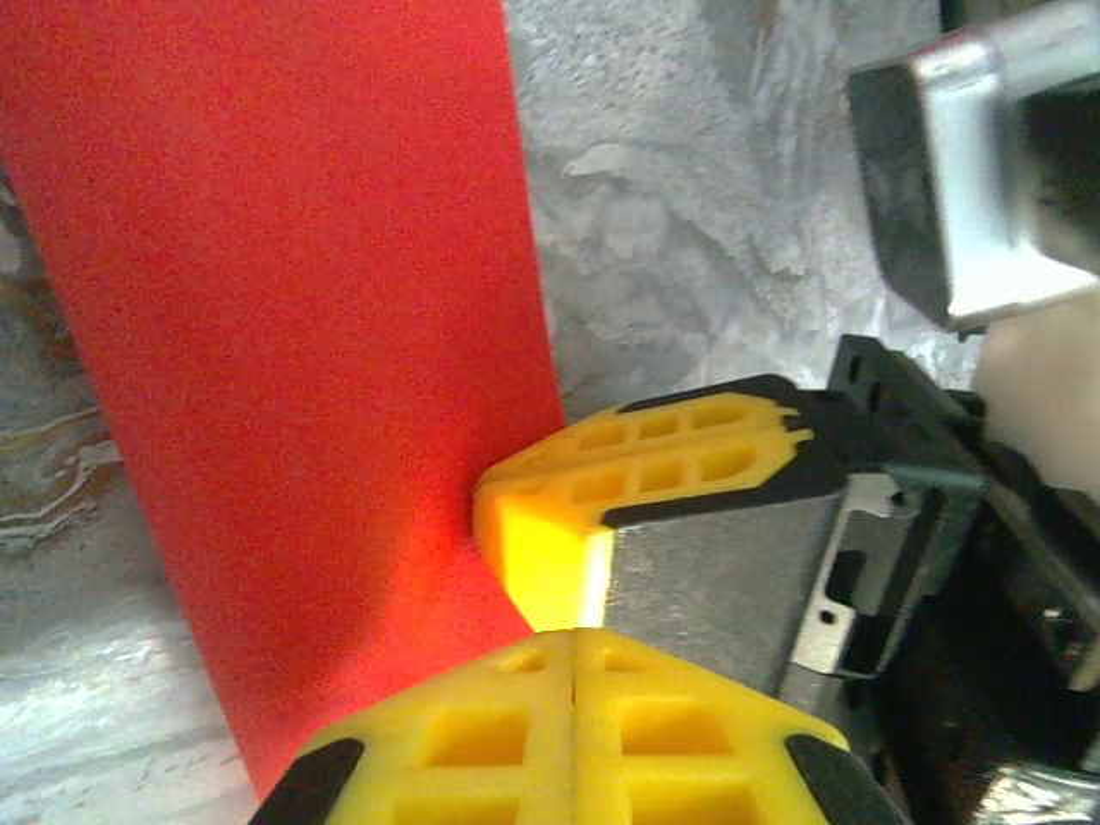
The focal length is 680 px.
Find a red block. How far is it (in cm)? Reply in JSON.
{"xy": [272, 193], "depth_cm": 10.1}
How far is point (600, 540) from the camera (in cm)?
10.9
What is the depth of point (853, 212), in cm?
25.4
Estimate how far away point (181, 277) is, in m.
0.094
